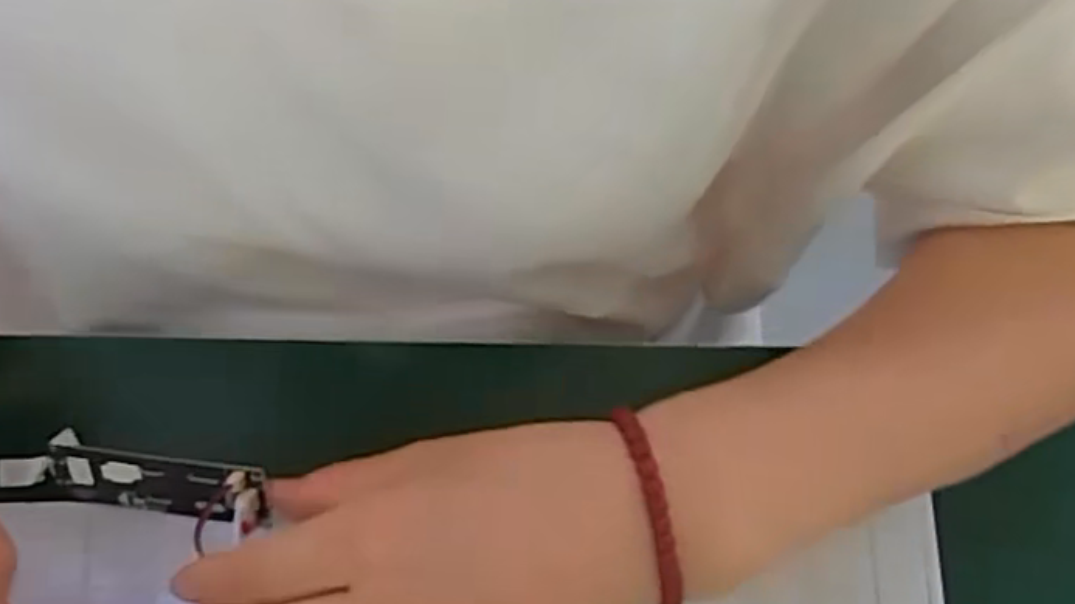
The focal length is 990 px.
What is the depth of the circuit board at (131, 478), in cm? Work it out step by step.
Endpoints: (0, 460), (266, 494)
Physical size ~ 9.8 cm
Size in the image = sqrt((266 - 0)**2 + (494 - 460)**2) = 268 px
Distance from the camera = focal length * physical size / size in the image = 990 * 9.8 / 268 = 36.2 cm
